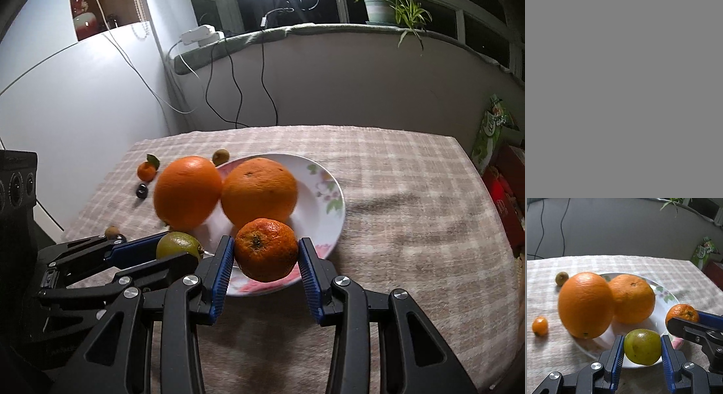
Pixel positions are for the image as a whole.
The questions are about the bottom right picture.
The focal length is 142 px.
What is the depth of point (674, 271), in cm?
40.2
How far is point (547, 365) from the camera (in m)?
0.131
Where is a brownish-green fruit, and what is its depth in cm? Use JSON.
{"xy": [562, 278], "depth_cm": 22.8}
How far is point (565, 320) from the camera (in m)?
0.124
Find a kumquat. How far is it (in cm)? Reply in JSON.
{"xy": [540, 326], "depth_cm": 14.9}
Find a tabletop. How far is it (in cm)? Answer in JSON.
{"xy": [530, 352], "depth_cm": 13.4}
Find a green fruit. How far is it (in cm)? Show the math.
Position in the image: (642, 347)
Opposite edges: (642, 328), (642, 365)
Size in pixels = 365 - 328 = 37 px
Physical size: about 3.0 cm
Depth = focal length * physical size / size in pixels = 142 * 3.0 / 37 = 11.5 cm
